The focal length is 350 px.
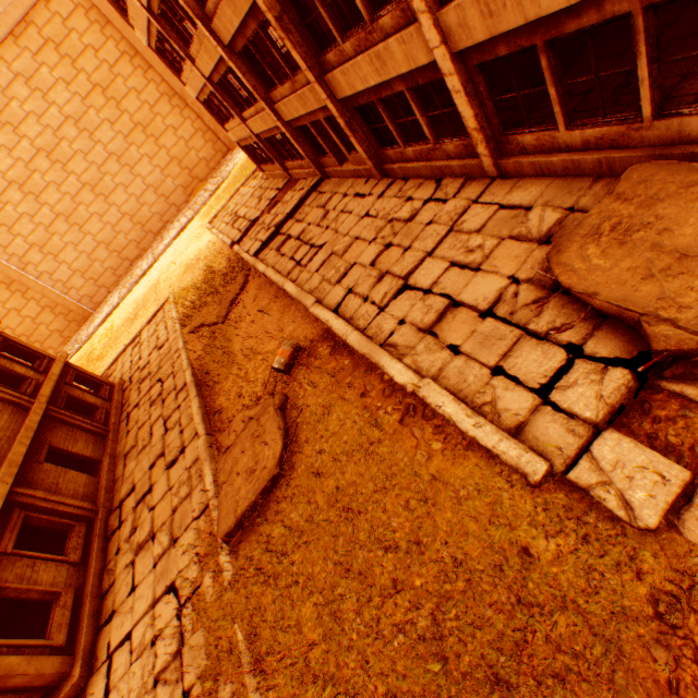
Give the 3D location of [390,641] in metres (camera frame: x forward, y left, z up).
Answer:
(4.55, -0.55, -3.82)

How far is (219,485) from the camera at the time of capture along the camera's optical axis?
883cm

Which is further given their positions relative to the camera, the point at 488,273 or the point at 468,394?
the point at 488,273

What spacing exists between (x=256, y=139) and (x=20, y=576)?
20.1 meters

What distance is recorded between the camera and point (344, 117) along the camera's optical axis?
10.8m

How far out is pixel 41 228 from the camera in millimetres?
34812

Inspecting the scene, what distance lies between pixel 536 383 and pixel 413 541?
9.37ft

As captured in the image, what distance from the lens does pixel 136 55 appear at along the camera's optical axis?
33156mm

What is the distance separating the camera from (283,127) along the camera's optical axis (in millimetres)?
14602

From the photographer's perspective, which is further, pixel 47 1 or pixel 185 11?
pixel 47 1

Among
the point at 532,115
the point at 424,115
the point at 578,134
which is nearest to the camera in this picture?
the point at 578,134

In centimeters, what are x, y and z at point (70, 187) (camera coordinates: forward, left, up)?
(3459, 2762, 1605)

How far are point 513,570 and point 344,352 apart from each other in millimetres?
5446

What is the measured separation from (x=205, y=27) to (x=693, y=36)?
14.0 metres

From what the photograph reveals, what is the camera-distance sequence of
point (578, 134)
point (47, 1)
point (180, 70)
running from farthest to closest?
point (47, 1) > point (180, 70) > point (578, 134)

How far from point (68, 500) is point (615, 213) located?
55.3ft

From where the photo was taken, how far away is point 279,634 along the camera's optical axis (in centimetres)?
522

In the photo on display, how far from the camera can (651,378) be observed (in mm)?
4426

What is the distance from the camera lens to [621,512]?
12.5 feet

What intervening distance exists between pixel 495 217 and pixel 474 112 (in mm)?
2167

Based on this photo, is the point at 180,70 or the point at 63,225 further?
the point at 63,225

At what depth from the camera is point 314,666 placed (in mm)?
5031

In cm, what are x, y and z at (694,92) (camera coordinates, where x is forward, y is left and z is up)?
(568, -562, 418)
